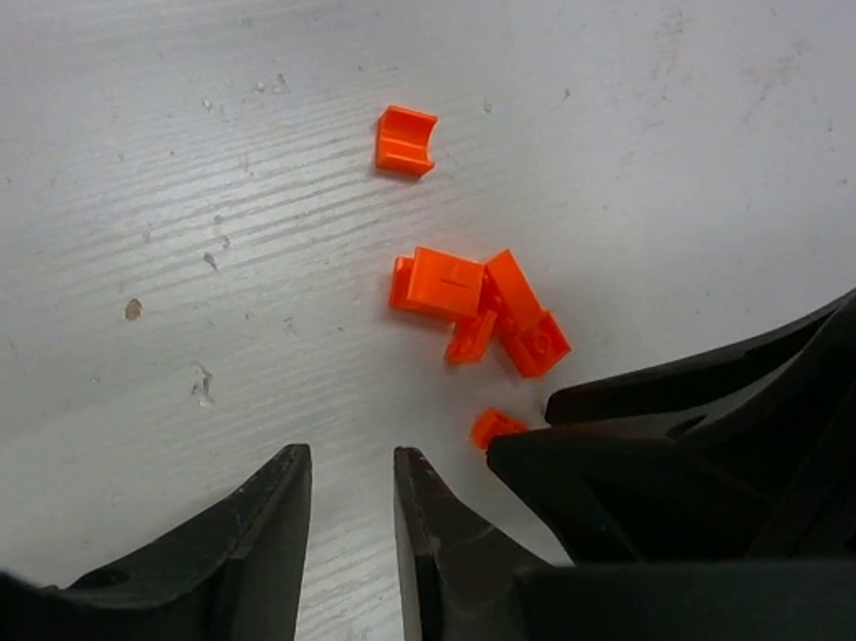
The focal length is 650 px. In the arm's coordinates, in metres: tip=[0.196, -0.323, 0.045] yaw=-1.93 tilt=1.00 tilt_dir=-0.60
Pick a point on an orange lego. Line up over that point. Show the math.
Orange lego: at (402, 149)
Going straight down, the gripper lands at: (315, 453)
Gap right in the picture ≈ 0.024 m
Gap up in the picture ≈ 0.091 m
Picture right, in the arm's axes = (cos(yaw), sin(yaw)) = (cos(-1.93), sin(-1.93)) = (-0.352, -0.936)
Picture up, in the arm's axes = (-sin(yaw), cos(yaw)) = (0.936, -0.352)
Move = gap right × picture right + gap up × picture up = 0.024 × (-0.352, -0.936) + 0.091 × (0.936, -0.352) = (0.077, -0.054) m
Goal = tip + move = (0.196, -0.323) + (0.077, -0.054) = (0.273, -0.377) m
Length of the move = √(0.077² + (-0.054)²) = 0.094 m
Lined up to begin with (within 0.02 m)? 0.094 ≥ 0.02, so no
